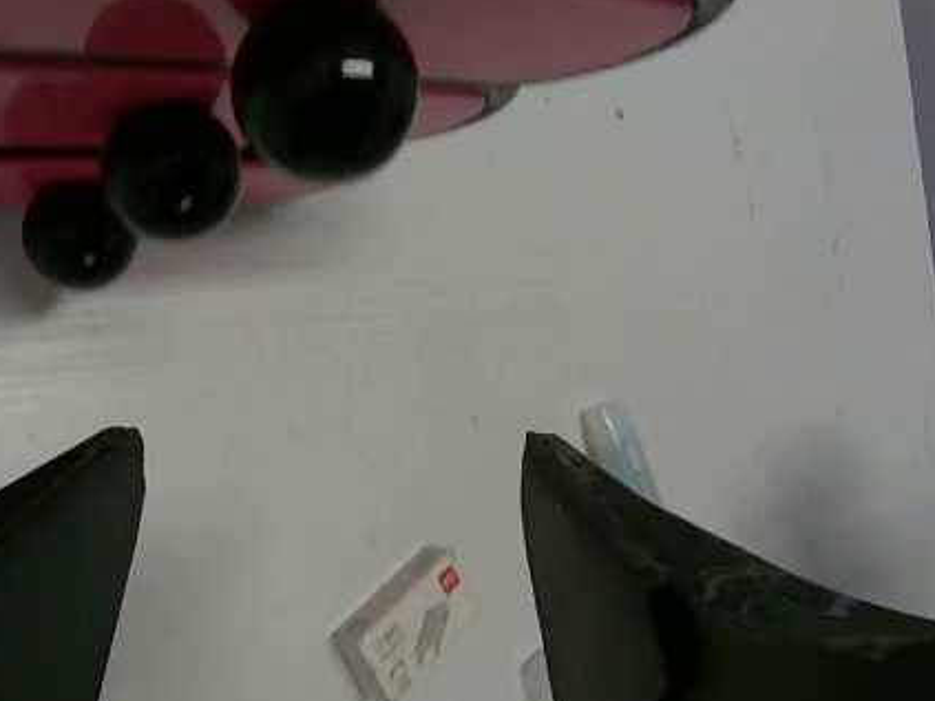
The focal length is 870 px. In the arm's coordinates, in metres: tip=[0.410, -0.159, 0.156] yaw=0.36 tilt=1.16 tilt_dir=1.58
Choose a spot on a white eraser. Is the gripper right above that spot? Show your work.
White eraser: pixel (423, 609)
Spot straight below the gripper: (49, 462)
Offset right in the image: about 0.136 m
Offset up in the image: about -0.051 m
Image right, in the arm's axes = (cos(yaw), sin(yaw)) = (cos(0.36), sin(0.36)) = (0.936, 0.352)
Image up, in the arm's axes = (-sin(yaw), cos(yaw)) = (-0.352, 0.936)
Move = offset right * image right + offset up * image up = 0.136 * (0.936, 0.352) + (-0.051) * (-0.352, 0.936) = (0.145, 0.000) m
New position = tip + move = (0.410, -0.159) + (0.145, 0.000) = (0.555, -0.159) m
Length of the move = sqrt(0.145^2 + 0.000^2) = 0.145 m
Lined up (within 0.02 m)? 0.145 >= 0.02, so no
